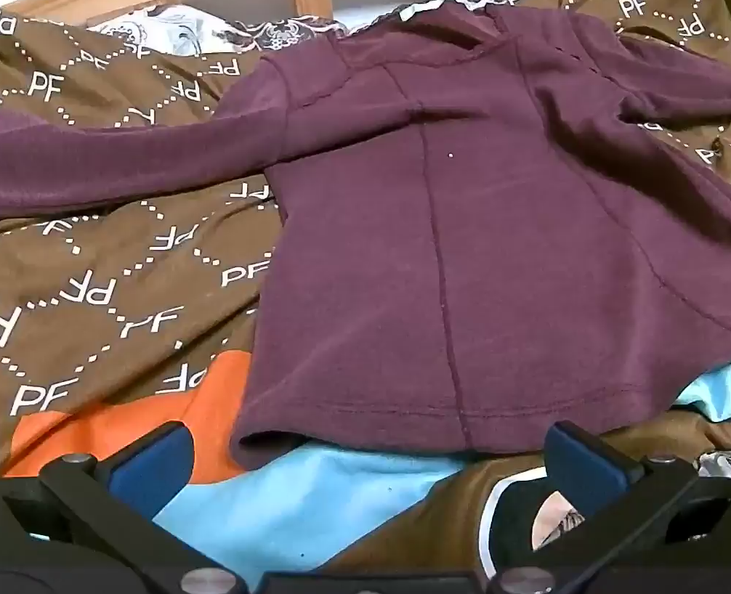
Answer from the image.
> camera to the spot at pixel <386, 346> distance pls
In camera coordinates, the spot at pixel <386, 346> has a depth of 255 millimetres.
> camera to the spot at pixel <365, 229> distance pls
In camera coordinates, the spot at pixel <365, 229> has a depth of 351 millimetres.
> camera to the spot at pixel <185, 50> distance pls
In camera coordinates, the spot at pixel <185, 50> has a depth of 538 millimetres.
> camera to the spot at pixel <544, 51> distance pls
In camera coordinates, the spot at pixel <544, 51> has a depth of 469 millimetres.
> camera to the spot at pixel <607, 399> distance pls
In camera coordinates, the spot at pixel <607, 399> has a depth of 228 millimetres.
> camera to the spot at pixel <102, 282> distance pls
In camera coordinates, the spot at pixel <102, 282> has a depth of 320 millimetres.
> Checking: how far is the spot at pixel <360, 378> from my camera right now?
The image puts the spot at pixel <360, 378> at a depth of 235 millimetres.
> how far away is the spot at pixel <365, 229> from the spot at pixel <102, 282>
The spot at pixel <102, 282> and the spot at pixel <365, 229> sit about 174 millimetres from each other.
